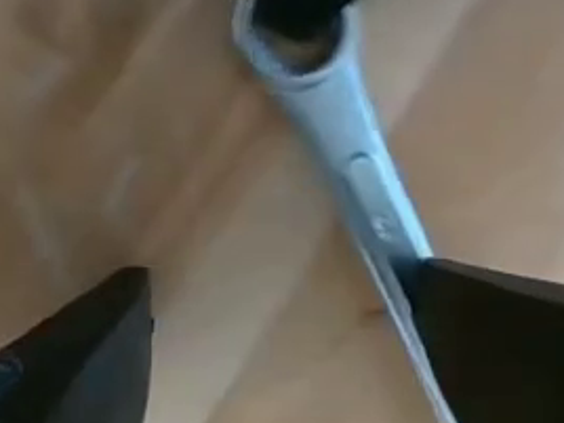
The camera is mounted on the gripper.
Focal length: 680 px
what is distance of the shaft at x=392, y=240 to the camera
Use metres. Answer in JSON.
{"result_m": 0.122}
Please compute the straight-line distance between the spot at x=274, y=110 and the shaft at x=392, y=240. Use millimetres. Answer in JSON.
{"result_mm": 31}
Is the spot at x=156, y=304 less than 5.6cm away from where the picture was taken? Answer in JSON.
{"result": false}
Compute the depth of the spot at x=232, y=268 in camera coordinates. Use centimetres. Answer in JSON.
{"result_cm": 11.9}
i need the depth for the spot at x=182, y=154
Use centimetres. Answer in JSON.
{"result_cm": 11.1}
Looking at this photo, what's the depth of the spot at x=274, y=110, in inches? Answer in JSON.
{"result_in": 4.5}
